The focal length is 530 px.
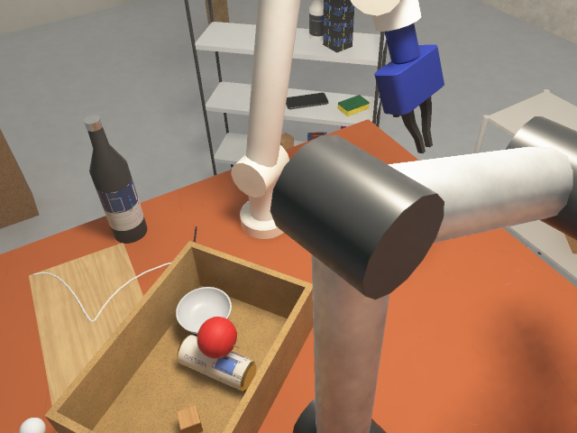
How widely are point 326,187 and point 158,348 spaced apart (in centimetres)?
69.1

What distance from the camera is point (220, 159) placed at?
6.979 ft

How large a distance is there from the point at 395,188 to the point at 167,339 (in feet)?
2.371

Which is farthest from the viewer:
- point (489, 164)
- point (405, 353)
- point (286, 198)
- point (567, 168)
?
point (405, 353)

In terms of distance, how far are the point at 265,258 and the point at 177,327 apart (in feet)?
0.782

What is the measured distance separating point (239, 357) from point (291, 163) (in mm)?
565

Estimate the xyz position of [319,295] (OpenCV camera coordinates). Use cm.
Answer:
(2.8, 7.1, 47.1)

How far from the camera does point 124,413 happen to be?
88.2cm

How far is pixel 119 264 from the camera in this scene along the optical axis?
1125 millimetres

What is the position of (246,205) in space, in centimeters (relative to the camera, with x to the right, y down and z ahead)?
(-9.5, -2.6, 119.6)

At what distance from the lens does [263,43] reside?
2.776 ft

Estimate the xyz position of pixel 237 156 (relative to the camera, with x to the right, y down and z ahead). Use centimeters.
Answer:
(-20.7, -24.4, 213.6)

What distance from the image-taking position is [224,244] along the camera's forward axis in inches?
45.65

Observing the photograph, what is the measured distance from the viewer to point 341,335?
0.488 m

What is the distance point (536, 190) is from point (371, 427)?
399mm

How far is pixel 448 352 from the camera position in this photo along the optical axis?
94.8 cm

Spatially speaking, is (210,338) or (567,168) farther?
(210,338)

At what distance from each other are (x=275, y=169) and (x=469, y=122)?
1940 millimetres

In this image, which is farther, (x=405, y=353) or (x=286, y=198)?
(x=405, y=353)

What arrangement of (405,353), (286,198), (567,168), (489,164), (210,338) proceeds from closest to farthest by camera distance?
(286,198), (489,164), (567,168), (210,338), (405,353)

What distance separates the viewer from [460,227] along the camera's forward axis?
439mm

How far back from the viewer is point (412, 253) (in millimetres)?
412

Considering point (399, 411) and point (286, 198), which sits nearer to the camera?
point (286, 198)
